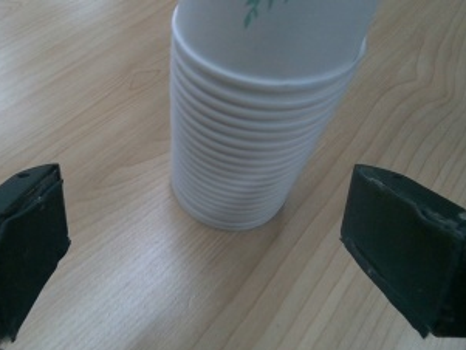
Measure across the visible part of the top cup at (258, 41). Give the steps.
Physical span ≈ 6.0 cm
Edges: (181, 41), (363, 41)
Span in the image = 363 - 181 = 182 px
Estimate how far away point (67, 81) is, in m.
0.263
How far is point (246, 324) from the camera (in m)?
0.167
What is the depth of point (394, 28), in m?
0.312
